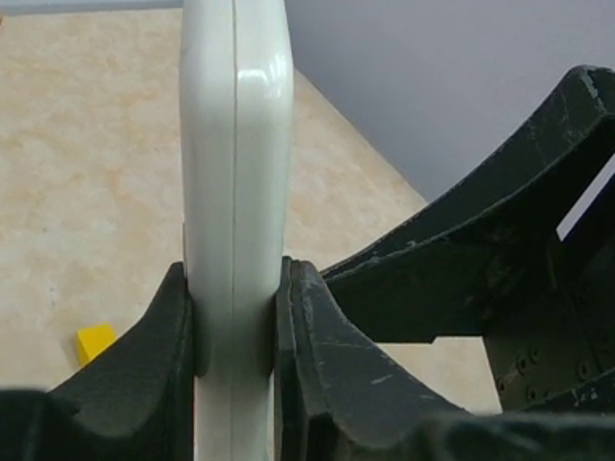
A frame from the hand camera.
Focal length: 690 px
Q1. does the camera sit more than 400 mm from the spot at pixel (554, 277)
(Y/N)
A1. N.

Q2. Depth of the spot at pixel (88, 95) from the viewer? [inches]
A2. From the lens, the spot at pixel (88, 95) is about 25.0 in away.

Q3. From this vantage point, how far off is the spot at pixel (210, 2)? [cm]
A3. The z-distance from the camera to the spot at pixel (210, 2) is 10.2 cm.

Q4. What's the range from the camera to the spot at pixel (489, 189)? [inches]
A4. In this image, the depth of the spot at pixel (489, 189) is roughly 7.6 in.

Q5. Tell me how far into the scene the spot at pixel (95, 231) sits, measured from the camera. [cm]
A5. From the lens, the spot at pixel (95, 231) is about 53.2 cm away.

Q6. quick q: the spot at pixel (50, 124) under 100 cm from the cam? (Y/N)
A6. Y.

